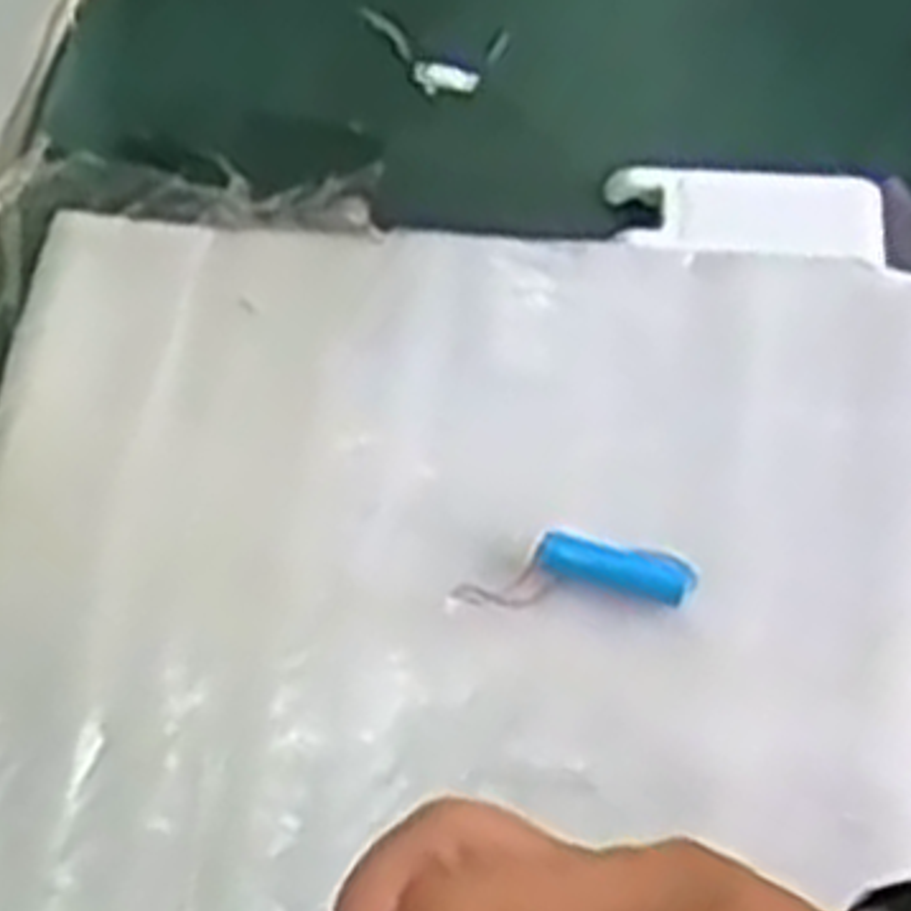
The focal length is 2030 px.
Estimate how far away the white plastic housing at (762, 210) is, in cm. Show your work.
Opposite edges: (605, 198), (886, 224)
Actual size ≈ 10.6 cm
Apparent size = √((886 − 605)² + (224 − 198)²) = 282 px
Depth = focal length × actual size ÷ apparent size = 2030 × 10.6 ÷ 282 = 76.3 cm
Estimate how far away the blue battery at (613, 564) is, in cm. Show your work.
Opposite edges: (533, 552), (695, 586)
Actual size ≈ 5.6 cm
Apparent size = √((695 − 533)² + (586 − 552)²) = 166 px
Depth = focal length × actual size ÷ apparent size = 2030 × 5.6 ÷ 166 = 68.5 cm
